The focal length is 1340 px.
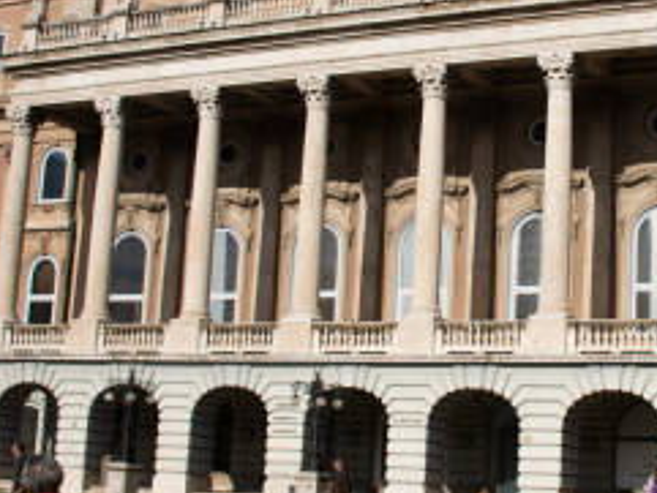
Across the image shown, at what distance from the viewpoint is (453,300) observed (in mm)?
38478

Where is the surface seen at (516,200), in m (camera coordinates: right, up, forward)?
(5.42, 1.33, 38.45)

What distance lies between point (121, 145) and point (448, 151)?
397 inches

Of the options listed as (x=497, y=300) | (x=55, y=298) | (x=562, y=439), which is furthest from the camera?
(x=55, y=298)

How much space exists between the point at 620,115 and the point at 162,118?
15.8 m

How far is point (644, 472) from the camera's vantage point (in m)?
34.9

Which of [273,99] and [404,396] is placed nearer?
[404,396]

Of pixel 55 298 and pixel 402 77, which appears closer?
pixel 402 77

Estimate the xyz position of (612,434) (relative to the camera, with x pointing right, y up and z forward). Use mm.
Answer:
(7510, -5019, 35257)

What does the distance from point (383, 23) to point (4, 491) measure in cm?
1540

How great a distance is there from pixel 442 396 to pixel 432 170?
19.8ft

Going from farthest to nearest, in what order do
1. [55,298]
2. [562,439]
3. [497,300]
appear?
[55,298], [497,300], [562,439]

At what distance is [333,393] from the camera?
119ft

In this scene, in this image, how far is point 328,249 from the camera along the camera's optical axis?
4166 centimetres

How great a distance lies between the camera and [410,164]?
40.6 m

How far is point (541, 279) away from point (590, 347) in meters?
2.56

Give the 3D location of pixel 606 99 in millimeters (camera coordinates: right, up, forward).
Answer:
(7822, 4151, 37137)

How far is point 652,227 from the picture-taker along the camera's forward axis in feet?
119

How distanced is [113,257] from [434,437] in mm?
15443

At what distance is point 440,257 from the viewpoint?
38.0m

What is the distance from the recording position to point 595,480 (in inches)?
1389

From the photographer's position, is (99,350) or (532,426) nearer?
(532,426)

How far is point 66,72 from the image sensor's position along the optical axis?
43.1 metres
